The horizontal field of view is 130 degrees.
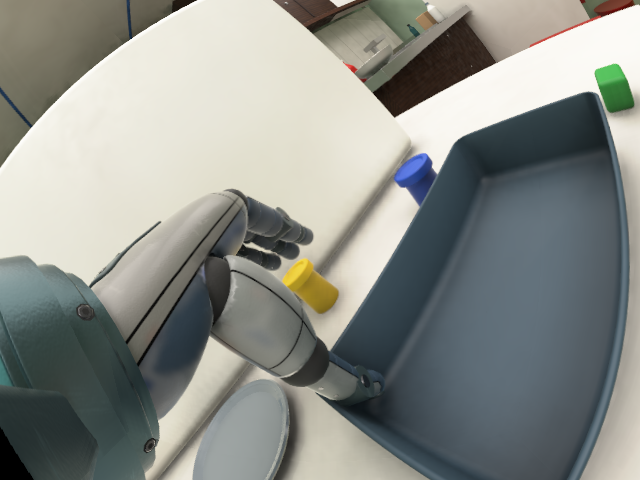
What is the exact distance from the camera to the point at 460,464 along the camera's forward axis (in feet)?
0.28

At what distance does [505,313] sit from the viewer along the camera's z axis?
0.414 ft

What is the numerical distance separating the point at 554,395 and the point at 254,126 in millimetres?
362

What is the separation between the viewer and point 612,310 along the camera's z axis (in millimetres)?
74

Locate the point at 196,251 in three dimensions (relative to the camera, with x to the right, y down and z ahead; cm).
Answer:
(-3.6, 0.3, 7.7)

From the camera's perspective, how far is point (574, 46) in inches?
8.64

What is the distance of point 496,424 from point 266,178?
12.34 inches

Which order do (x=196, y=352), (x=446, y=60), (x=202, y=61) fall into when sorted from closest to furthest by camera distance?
(x=196, y=352), (x=202, y=61), (x=446, y=60)

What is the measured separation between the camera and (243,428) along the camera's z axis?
217mm

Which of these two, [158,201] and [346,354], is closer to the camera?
[346,354]

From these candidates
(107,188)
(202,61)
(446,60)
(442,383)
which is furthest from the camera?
(446,60)

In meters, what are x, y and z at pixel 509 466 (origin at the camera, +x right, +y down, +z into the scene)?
(0.076, 0.091, 0.069)

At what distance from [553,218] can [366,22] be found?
11.371 feet

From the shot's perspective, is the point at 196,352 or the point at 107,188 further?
the point at 107,188

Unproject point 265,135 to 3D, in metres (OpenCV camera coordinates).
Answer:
(-0.066, -0.127, 0.323)

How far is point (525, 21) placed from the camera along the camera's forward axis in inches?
53.81

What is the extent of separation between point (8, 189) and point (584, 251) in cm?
51.7

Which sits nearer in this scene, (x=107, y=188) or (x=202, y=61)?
(x=107, y=188)

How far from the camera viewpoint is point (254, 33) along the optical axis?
0.32 meters

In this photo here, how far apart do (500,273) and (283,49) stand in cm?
38.4

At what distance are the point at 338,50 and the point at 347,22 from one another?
51.2 centimetres

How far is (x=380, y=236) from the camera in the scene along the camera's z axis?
12.22 inches

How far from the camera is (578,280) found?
0.325ft
